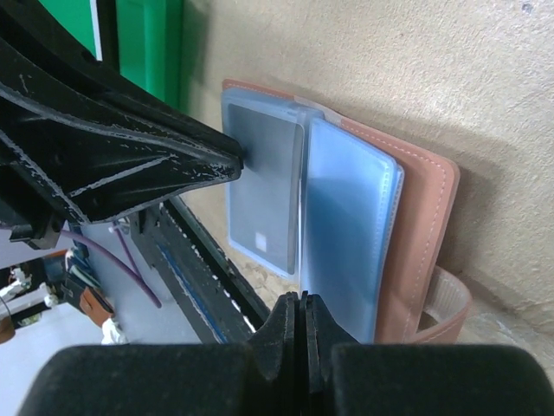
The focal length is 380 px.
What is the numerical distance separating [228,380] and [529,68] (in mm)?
120

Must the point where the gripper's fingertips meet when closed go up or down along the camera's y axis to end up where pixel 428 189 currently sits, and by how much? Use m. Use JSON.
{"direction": "up", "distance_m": 0.035}

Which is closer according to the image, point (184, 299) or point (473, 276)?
point (473, 276)

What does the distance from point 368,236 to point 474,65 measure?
69mm

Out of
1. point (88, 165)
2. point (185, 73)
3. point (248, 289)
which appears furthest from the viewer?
point (248, 289)

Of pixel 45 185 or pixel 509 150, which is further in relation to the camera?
pixel 45 185

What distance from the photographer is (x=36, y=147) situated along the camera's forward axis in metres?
0.162

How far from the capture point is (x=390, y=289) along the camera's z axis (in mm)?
147

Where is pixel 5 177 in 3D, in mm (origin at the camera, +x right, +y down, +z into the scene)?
(-114, -13, 166)

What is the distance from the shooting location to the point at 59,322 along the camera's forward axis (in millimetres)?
2425

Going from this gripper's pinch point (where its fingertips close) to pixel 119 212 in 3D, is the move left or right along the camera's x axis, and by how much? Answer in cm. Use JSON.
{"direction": "left", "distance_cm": 8.9}

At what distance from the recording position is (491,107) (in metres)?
0.116

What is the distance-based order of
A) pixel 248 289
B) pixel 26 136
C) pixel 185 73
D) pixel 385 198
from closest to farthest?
pixel 385 198 < pixel 26 136 < pixel 185 73 < pixel 248 289

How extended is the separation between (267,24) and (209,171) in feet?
0.262

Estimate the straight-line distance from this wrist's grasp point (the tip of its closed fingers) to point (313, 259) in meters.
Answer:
0.035

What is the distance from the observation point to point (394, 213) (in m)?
0.135

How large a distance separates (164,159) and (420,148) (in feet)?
0.387

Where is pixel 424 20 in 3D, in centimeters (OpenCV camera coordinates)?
(5.1, -6.5, 12.6)

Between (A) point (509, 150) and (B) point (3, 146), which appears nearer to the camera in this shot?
(A) point (509, 150)

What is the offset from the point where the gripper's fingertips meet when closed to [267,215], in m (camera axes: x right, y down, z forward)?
(-0.015, -0.024, 0.057)

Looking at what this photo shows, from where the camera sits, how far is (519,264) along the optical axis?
4.79 inches

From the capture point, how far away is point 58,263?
5.435 feet

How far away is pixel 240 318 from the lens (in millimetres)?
319

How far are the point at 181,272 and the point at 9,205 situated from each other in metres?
0.248

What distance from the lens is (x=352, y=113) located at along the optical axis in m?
0.163

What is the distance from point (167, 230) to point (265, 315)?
165 millimetres

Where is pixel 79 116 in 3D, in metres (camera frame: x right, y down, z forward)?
(-0.076, -0.035, 0.152)
